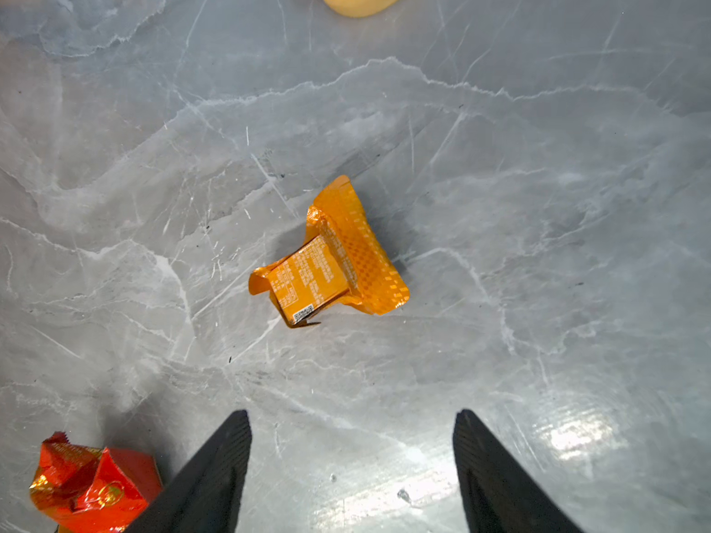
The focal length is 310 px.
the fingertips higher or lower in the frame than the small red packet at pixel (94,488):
higher
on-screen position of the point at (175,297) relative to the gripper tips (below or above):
above
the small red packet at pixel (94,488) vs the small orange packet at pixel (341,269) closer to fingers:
small orange packet
